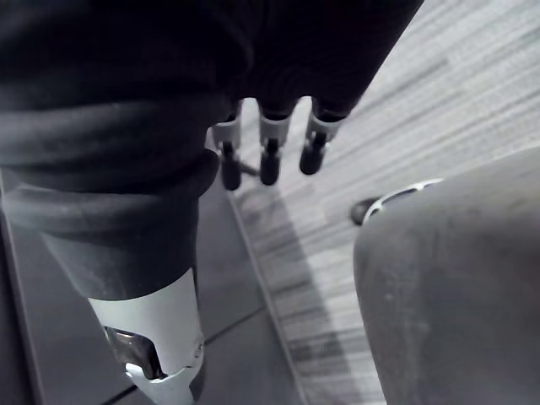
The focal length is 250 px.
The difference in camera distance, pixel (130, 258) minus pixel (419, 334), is -7 cm.
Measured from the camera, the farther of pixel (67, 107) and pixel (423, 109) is pixel (423, 109).
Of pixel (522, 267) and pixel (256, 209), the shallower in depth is pixel (522, 267).
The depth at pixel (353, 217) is 58 cm.
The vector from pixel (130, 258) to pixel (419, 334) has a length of 14 cm.
